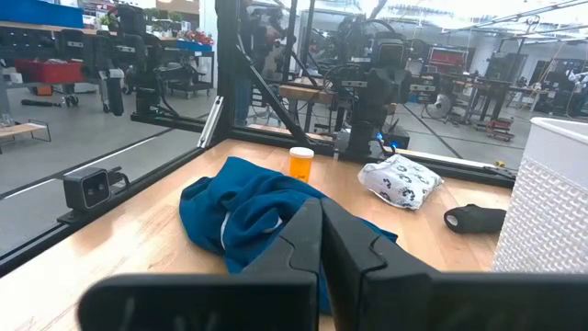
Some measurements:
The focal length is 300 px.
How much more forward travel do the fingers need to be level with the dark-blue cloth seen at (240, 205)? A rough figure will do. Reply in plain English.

Counting only the direction the gripper points, the dark-blue cloth is ahead of the jaw tips by 19 centimetres.

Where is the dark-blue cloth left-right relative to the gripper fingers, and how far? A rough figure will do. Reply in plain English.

The sideways correction needed to align the end effector with the dark-blue cloth is 7 centimetres to the left.

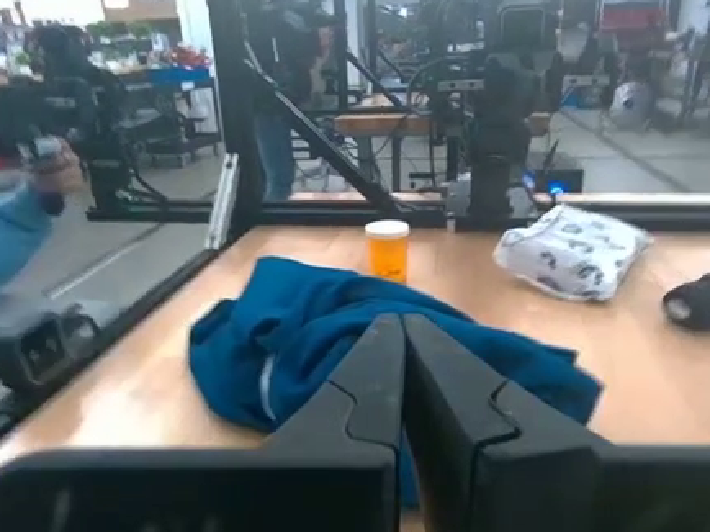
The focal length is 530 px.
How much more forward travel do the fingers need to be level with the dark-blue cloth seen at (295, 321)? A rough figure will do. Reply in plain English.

Counting only the direction the gripper points, the dark-blue cloth seen at (295, 321) is ahead of the jaw tips by 21 centimetres.

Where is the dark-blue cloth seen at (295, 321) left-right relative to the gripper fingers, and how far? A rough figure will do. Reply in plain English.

The sideways correction needed to align the end effector with the dark-blue cloth seen at (295, 321) is 5 centimetres to the left.

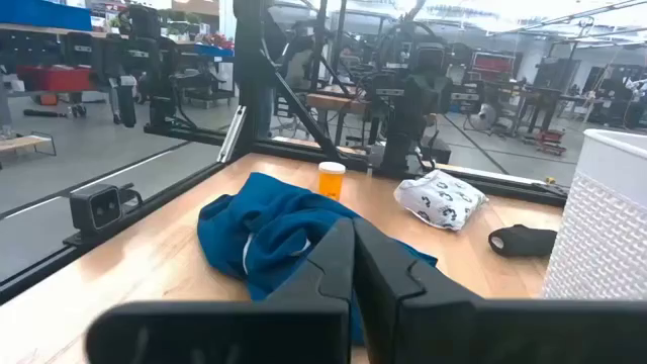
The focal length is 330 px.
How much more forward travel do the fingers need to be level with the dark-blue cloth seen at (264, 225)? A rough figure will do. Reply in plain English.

Counting only the direction the gripper points, the dark-blue cloth is ahead of the jaw tips by 19 centimetres.

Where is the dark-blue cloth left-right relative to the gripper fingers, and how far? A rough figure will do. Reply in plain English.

The sideways correction needed to align the end effector with the dark-blue cloth is 7 centimetres to the left.

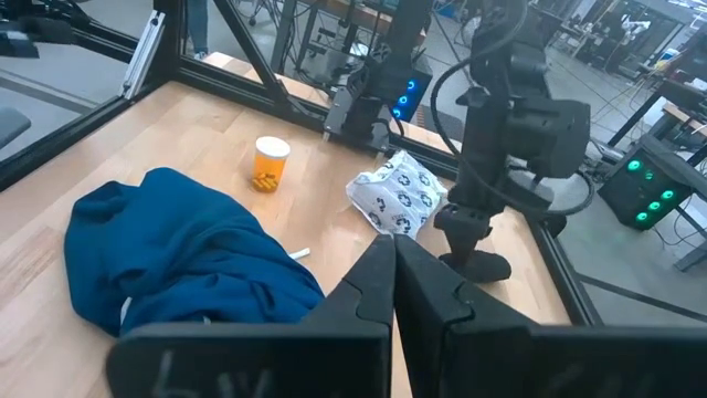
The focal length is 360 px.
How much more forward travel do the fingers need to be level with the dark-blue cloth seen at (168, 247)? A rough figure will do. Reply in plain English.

Counting only the direction the gripper points, the dark-blue cloth is ahead of the jaw tips by 16 centimetres.

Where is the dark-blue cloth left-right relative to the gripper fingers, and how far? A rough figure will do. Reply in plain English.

The sideways correction needed to align the end effector with the dark-blue cloth is 16 centimetres to the left.

